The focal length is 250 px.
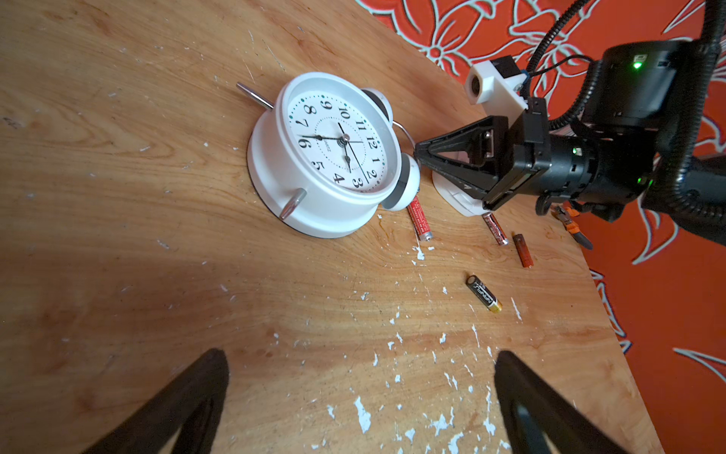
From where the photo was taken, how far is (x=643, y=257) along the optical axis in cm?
55.8

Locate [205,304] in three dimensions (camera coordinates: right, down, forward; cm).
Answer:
(-9.2, 4.5, 14.4)

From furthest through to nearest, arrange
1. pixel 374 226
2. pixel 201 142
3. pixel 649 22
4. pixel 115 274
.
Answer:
1. pixel 649 22
2. pixel 374 226
3. pixel 201 142
4. pixel 115 274

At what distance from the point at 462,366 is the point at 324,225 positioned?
184 millimetres

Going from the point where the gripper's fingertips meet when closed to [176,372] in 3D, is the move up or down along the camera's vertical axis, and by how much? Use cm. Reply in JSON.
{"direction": "down", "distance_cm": 2.1}

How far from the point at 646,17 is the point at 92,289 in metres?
0.849

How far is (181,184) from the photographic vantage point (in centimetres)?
16.0

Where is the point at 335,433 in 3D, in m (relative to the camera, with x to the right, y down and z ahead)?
(-0.020, 0.125, 0.158)

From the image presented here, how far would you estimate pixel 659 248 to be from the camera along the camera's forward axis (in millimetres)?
541

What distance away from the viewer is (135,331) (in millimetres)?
124

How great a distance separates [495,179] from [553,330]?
0.886 feet

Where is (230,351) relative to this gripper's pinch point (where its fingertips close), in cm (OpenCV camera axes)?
(-7.7, 1.9, 4.8)

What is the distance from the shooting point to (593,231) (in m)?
0.633

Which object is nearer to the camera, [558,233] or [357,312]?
[357,312]

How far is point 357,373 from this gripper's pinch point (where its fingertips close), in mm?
100

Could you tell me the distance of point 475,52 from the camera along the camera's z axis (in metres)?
0.513

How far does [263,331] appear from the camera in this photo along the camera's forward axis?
156 mm

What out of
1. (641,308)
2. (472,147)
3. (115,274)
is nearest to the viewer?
(115,274)

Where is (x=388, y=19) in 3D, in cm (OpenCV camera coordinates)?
(3.6, -32.7, 44.4)

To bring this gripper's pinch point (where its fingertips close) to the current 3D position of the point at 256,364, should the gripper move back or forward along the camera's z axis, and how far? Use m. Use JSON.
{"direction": "forward", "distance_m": 0.052}

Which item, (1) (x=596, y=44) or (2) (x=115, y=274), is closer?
(2) (x=115, y=274)

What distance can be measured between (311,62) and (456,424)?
35.3cm

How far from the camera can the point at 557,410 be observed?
0.063m

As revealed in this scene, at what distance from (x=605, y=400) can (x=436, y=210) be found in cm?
39.3

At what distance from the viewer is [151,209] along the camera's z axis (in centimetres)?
14.5

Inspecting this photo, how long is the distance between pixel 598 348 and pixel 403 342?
45.1 centimetres

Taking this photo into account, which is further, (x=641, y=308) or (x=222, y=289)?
(x=641, y=308)
